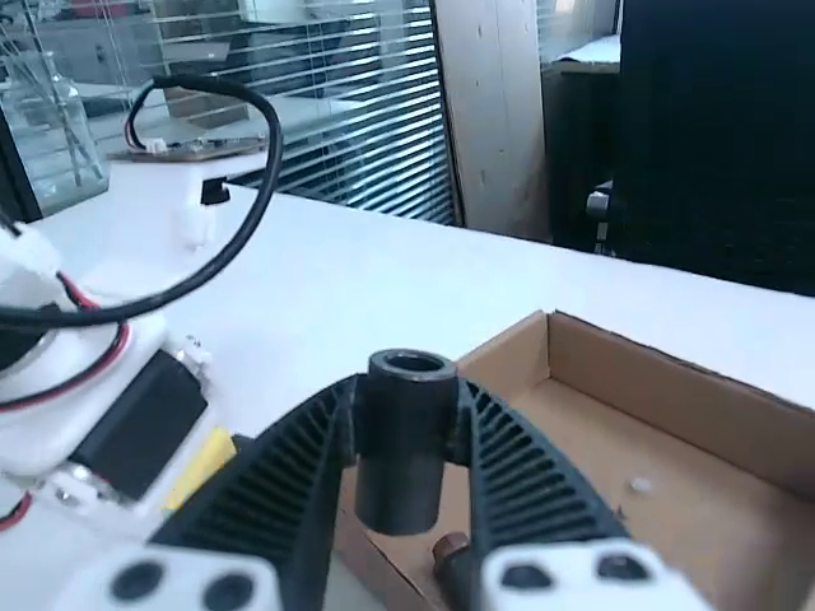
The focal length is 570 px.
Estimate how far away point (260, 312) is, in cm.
38.9
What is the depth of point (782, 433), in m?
0.243
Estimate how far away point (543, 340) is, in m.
0.313
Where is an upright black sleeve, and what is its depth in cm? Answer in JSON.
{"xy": [405, 439], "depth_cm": 11.9}
